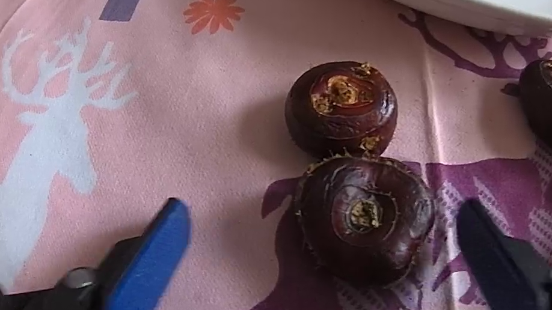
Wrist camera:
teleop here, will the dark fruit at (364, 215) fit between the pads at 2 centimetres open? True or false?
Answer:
False
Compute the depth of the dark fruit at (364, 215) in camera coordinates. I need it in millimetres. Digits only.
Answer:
103
